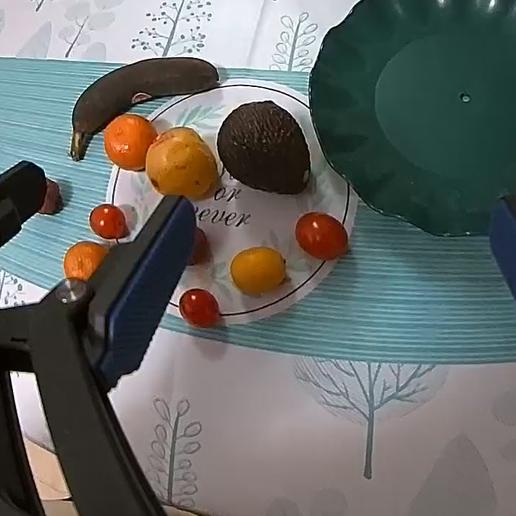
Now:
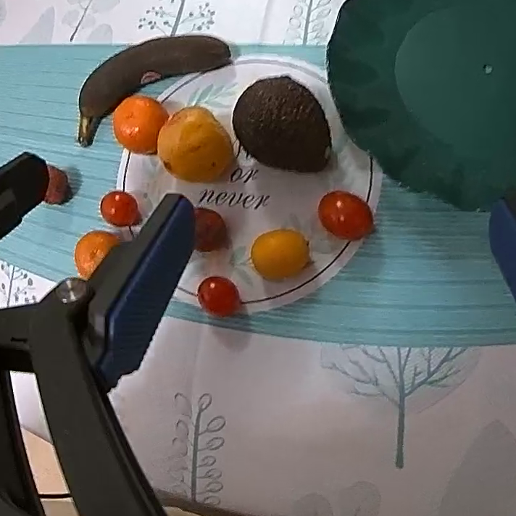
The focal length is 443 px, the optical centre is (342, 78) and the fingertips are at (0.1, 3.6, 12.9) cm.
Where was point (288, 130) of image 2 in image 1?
[269, 153]
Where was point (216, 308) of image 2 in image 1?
[197, 319]
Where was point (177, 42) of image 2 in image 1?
[167, 64]
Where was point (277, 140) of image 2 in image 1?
[259, 162]
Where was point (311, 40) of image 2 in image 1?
[296, 67]
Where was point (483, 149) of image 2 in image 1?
[457, 175]
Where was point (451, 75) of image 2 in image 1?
[429, 103]
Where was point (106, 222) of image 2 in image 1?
[95, 233]
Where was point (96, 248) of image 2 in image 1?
[84, 257]
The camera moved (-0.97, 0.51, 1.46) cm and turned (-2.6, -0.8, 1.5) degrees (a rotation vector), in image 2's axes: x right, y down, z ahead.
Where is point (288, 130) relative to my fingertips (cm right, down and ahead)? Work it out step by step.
Match in image 1: (269, 153)
Lens distortion: too large to triangulate
Depth by eye ≈ 27.7 cm
Right of the camera = (x − centre x) × depth / focal length = (288 − 342) × 27.7 / 443 = -3.4 cm
Down from the camera = (y − centre y) × depth / focal length = (130 − 78) × 27.7 / 443 = 3.3 cm
Offset = (right, down, depth) − fingertips = (-3.4, 3.3, 27.7) − (0.1, 3.6, 12.9) = (-3.5, -0.3, 14.8) cm
Between the fingers? no
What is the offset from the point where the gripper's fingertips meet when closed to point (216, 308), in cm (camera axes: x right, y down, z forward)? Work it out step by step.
Match in image 1: (197, 319)
Lens distortion: too large to triangulate
Depth by eye ≈ 24.1 cm
Right of the camera ≈ -7.8 cm
Down from the camera ≈ 14.3 cm
Offset = (right, down, depth) − fingertips = (-7.8, 14.3, 24.1) − (0.1, 3.6, 12.9) = (-7.9, 10.7, 11.2) cm
Between the fingers? no
